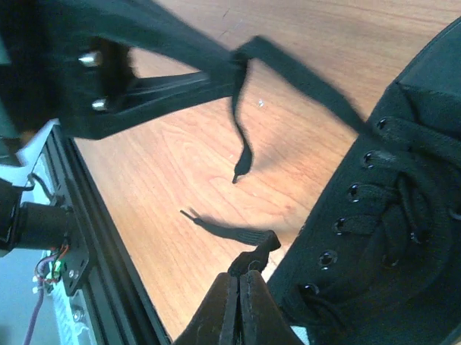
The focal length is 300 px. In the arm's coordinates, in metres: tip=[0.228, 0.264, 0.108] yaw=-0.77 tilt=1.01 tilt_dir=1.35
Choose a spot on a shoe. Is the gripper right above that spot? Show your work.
Shoe: pixel (375, 280)
Going straight down, the gripper lands at: (295, 288)
Error right in the image ~ 0.027 m
Error up in the image ~ 0.004 m
Image right, in the arm's axes = (cos(yaw), sin(yaw)) = (cos(-0.77), sin(-0.77)) = (0.718, -0.696)
Image up, in the arm's axes = (-sin(yaw), cos(yaw)) = (0.696, 0.718)
Move = error right * image right + error up * image up = 0.027 * (0.718, -0.696) + 0.004 * (0.696, 0.718) = (0.022, -0.016) m
New position = tip + move = (0.228, 0.264) + (0.022, -0.016) = (0.250, 0.248) m
Length of the move = sqrt(0.022**2 + (-0.016)**2) = 0.027 m
Lined up (within 0.02 m)? 0.027 >= 0.02, so no
